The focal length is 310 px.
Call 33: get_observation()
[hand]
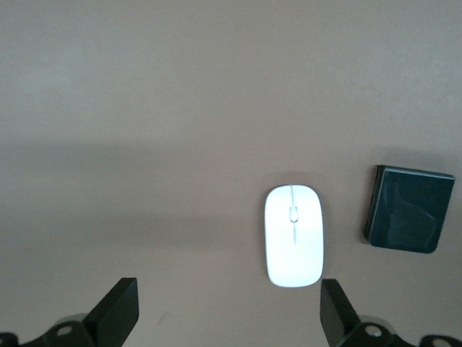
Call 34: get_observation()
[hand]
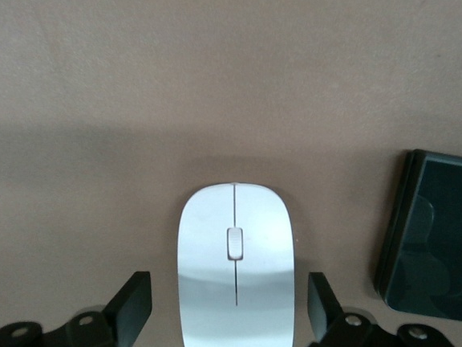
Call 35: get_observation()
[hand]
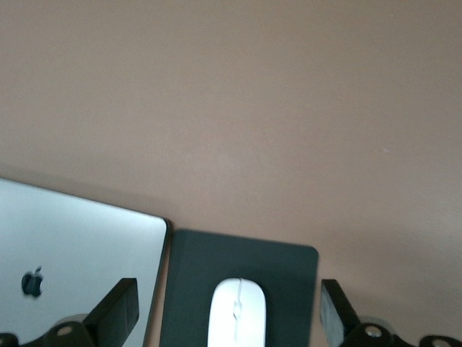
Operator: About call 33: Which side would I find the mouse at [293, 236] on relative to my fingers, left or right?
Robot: right
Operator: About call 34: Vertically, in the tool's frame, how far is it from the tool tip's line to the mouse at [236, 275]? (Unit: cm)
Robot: up: 1.7 centimeters
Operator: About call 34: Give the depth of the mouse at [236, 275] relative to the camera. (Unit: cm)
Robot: 14.7 centimeters
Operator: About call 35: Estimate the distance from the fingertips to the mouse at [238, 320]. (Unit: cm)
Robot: 17.3 centimeters
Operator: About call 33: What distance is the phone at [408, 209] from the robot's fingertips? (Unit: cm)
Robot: 23.3 centimeters
